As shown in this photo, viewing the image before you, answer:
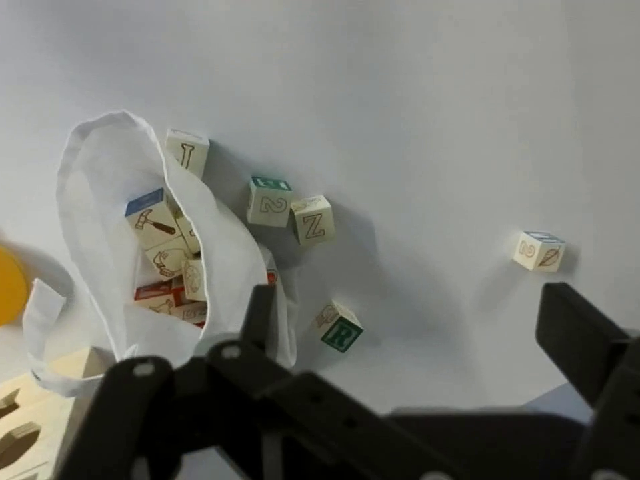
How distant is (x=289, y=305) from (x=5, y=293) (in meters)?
0.218

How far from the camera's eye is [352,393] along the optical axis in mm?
501

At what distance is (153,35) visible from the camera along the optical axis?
13.35 inches

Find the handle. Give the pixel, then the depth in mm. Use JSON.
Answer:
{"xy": [40, 309], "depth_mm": 381}

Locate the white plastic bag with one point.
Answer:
(225, 259)

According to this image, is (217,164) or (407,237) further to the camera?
(407,237)

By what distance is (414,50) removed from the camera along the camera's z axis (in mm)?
384

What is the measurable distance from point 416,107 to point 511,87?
8.6 cm

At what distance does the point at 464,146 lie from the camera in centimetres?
42.6

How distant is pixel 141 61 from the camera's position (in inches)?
13.53

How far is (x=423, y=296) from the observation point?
47.2 centimetres

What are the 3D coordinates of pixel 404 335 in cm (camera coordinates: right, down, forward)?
(8.3, 9.4, 48.4)

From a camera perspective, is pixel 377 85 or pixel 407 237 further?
pixel 407 237

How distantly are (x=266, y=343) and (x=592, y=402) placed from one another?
8.8cm

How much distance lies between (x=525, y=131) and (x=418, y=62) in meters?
0.121

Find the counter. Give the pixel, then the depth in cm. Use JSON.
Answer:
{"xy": [422, 133], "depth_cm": 41.2}

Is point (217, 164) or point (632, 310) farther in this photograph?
point (632, 310)

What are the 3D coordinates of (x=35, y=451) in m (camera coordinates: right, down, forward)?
(-0.186, 0.138, 0.318)

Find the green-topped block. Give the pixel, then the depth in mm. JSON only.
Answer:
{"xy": [269, 201], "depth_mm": 373}

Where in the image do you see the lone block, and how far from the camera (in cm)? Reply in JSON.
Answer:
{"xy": [538, 251], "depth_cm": 44.9}

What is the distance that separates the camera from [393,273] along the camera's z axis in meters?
0.455

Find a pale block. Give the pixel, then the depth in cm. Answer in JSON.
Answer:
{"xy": [313, 220], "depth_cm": 38.6}

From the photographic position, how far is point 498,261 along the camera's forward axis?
0.477 metres
